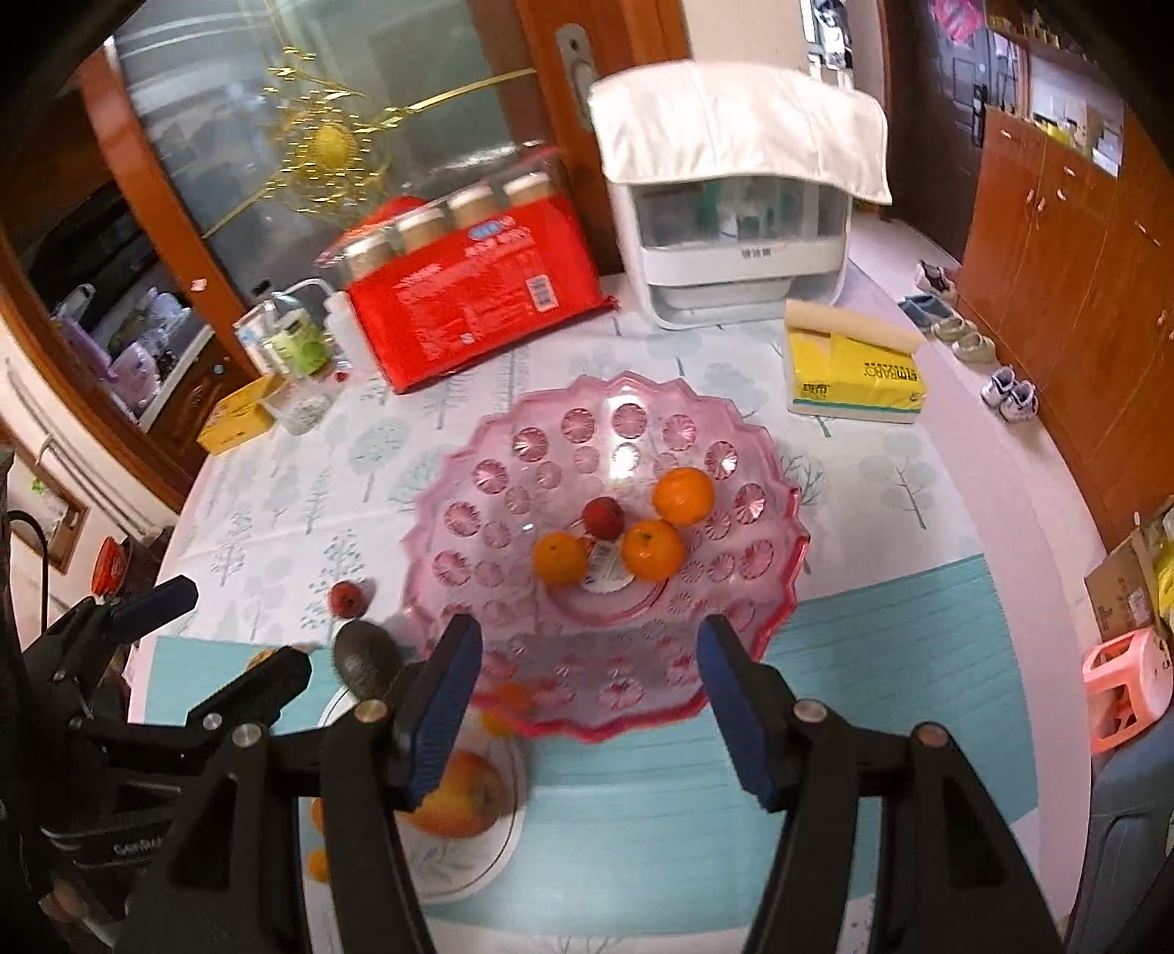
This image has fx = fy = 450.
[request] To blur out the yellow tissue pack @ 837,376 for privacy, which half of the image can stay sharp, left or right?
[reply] left
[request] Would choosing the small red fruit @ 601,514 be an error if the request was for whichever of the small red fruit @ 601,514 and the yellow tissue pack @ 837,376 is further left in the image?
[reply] no
